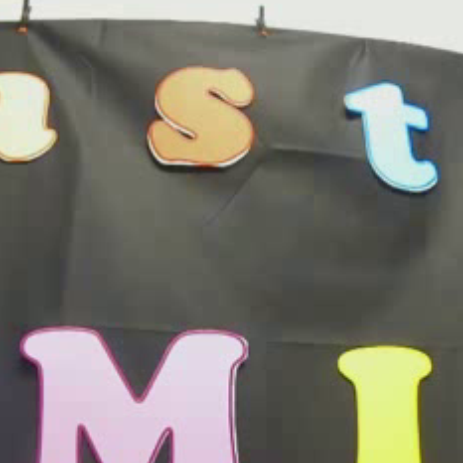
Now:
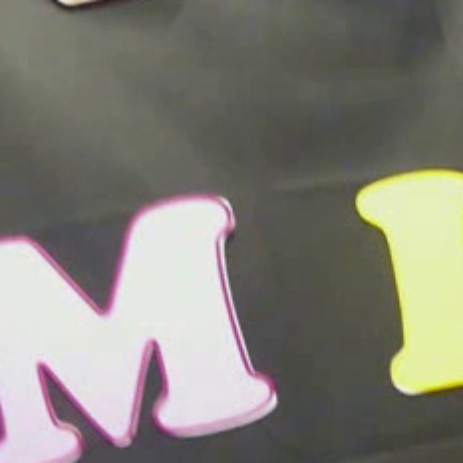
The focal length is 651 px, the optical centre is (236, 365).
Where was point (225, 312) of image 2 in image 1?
[227, 421]
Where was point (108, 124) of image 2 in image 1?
[175, 264]
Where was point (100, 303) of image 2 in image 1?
[137, 392]
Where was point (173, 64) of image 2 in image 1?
[229, 229]
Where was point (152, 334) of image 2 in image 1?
[170, 424]
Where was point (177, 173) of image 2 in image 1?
[214, 311]
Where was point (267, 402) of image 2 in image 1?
out of view
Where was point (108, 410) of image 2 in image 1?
out of view
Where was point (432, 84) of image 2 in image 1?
[411, 280]
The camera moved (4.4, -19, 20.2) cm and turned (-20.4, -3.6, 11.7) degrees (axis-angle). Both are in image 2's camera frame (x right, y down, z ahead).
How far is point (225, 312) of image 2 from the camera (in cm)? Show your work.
Match in image 1: (227, 421)
Lens distortion: too large to triangulate
Depth by eye ≈ 74.8 cm
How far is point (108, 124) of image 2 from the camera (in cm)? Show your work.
Match in image 1: (175, 264)
Lens distortion: too large to triangulate
Depth by eye ≈ 71.6 cm
